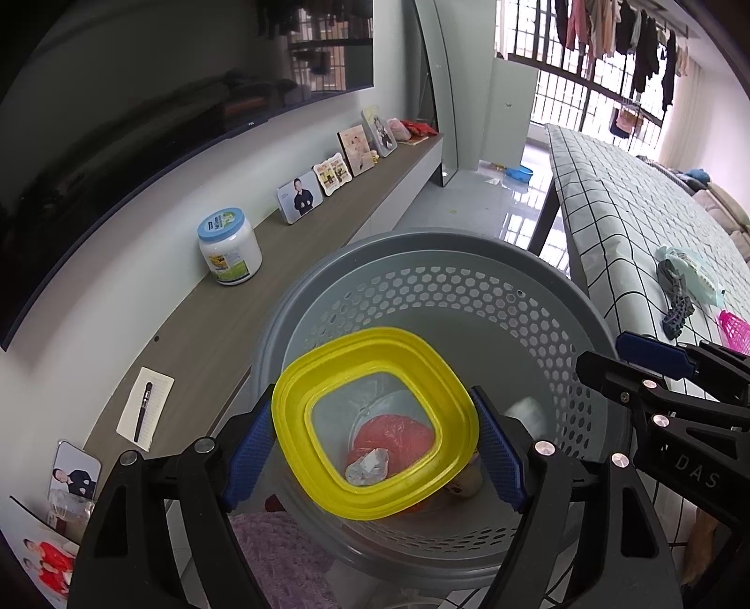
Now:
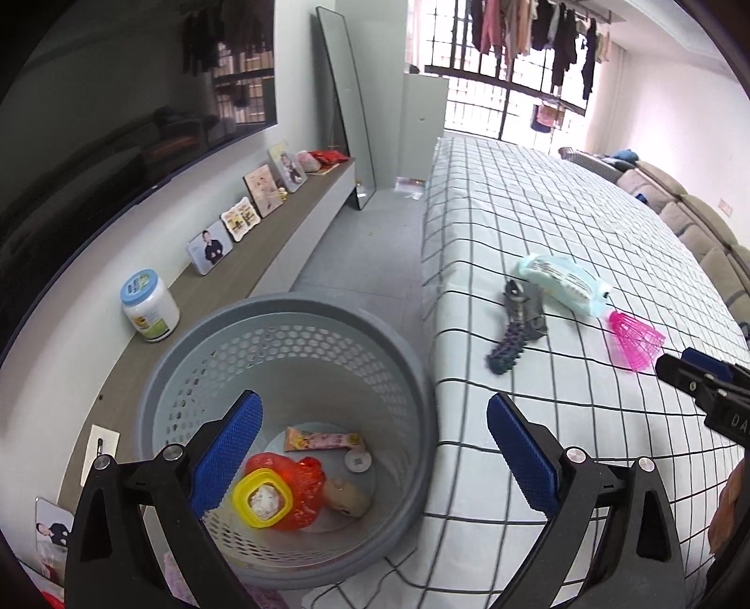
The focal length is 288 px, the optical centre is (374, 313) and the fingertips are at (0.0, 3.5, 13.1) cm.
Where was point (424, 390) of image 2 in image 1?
[614, 347]
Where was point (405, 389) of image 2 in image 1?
[584, 347]
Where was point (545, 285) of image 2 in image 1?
[684, 271]
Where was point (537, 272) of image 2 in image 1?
[678, 259]
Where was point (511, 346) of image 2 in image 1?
[679, 315]
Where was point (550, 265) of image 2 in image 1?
[686, 255]
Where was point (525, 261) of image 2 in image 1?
[665, 248]
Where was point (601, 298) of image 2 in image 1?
[720, 294]
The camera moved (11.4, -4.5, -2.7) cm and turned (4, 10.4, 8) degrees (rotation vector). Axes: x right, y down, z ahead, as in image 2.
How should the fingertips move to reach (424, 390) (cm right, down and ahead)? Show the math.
Same point in image 1: (614, 347)
Lens distortion: too large to triangulate
Estimated depth ≈ 21.5 cm
Right of the camera ≈ 3.8 cm
Down from the camera ≈ 6.0 cm
Offset = (right, down, depth) − fingertips = (3.8, 6.0, 21.5) − (0.0, 3.5, 13.1) = (3.8, 2.5, 8.4) cm
If I closed now, would that point be between the fingertips? no
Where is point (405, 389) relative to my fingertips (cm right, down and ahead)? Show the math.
Same point in image 1: (584, 347)
Lens distortion: too large to triangulate
Estimated depth ≈ 24.3 cm
Right of the camera ≈ 2.6 cm
Down from the camera ≈ 6.6 cm
Offset = (right, down, depth) − fingertips = (2.6, 6.6, 24.3) − (0.0, 3.5, 13.1) = (2.6, 3.1, 11.2) cm
If I closed now, would that point be between the fingertips? no
